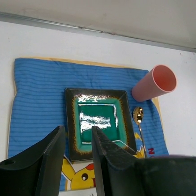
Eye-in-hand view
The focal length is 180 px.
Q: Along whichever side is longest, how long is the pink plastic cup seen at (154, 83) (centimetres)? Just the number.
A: 13.5
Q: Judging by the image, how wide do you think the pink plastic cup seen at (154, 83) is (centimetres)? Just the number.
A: 7.5
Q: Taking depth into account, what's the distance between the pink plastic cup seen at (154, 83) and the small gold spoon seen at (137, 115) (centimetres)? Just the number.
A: 12.8
